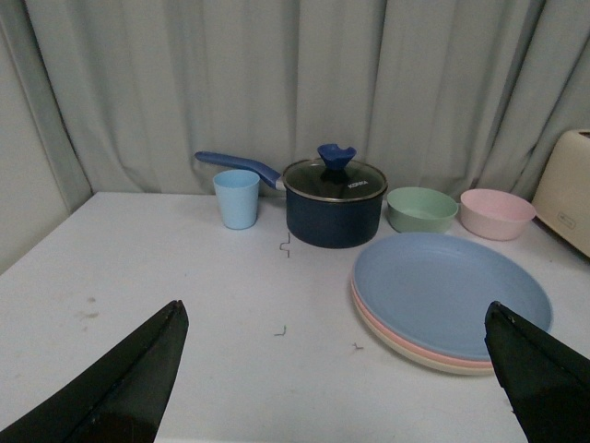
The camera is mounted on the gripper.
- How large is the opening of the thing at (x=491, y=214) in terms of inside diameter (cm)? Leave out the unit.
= 11.3
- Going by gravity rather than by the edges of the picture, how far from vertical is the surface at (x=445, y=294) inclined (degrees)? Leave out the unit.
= 87
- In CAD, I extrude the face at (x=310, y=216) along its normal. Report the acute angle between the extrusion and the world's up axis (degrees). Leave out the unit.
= 83
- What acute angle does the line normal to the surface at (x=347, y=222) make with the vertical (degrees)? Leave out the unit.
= 84
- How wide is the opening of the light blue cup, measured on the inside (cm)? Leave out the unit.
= 6.5
